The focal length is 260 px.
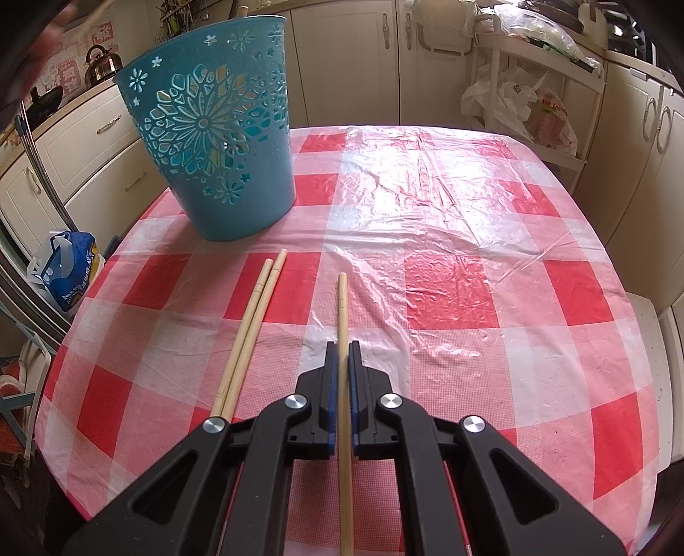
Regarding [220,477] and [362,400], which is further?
[362,400]

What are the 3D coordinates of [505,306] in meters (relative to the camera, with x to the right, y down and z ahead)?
(0.098, 0.012, 0.138)

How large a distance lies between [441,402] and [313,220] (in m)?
0.157

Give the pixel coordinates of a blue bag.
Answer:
(69, 270)

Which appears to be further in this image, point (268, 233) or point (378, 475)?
point (268, 233)

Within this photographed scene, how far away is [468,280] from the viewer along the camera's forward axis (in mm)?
153

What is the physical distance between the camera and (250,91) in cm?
11.9

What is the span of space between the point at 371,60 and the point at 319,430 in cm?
100.7

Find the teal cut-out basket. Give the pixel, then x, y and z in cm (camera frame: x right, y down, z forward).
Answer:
(214, 141), at (-7.9, -8.8, 12.8)

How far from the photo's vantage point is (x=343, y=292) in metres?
0.155

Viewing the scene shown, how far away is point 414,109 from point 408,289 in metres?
0.898

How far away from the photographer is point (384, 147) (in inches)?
10.85

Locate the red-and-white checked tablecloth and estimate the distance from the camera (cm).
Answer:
[449,274], 15.7 cm

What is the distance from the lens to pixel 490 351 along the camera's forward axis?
0.401 feet

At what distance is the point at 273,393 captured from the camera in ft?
0.396

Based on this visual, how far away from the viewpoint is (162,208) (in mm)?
247

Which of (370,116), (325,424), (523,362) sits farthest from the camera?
(370,116)

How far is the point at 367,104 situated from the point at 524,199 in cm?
84.2

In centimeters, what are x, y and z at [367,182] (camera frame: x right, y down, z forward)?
(2.1, -9.6, 23.0)

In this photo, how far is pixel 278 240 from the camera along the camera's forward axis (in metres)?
0.191
